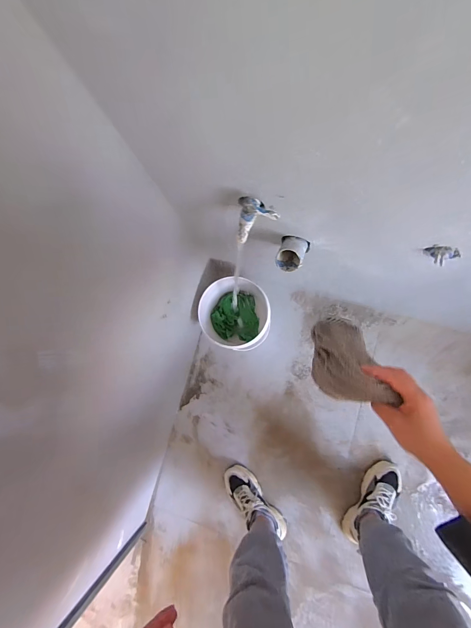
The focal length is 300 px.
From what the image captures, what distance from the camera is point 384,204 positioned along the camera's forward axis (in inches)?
40.68

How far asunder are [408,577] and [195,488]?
66.9 centimetres

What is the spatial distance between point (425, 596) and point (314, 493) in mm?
503

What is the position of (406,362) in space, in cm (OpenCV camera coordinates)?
(57.6, 16.4, 100.6)

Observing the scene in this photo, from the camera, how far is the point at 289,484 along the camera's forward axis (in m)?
1.01

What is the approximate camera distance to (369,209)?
1.07 meters

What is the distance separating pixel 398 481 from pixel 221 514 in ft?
1.88

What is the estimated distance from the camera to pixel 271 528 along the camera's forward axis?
0.88 metres

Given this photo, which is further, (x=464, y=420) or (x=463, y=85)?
(x=464, y=420)

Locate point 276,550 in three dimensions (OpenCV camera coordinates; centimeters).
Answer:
(10.0, 58.0, 73.6)

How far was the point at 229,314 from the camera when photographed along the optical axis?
1.03 metres

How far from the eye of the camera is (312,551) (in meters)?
0.96

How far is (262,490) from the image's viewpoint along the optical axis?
1007 millimetres

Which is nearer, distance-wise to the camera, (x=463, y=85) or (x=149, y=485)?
(x=463, y=85)

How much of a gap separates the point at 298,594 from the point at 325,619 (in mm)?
110

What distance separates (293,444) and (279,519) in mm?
226

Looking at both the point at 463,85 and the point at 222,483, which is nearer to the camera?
the point at 463,85

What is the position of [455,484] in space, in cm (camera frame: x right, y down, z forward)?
(25.8, 19.9, 35.0)

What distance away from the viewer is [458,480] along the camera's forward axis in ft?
1.15

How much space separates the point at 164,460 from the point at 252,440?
1.059 feet

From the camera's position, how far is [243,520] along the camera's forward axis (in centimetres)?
93.3
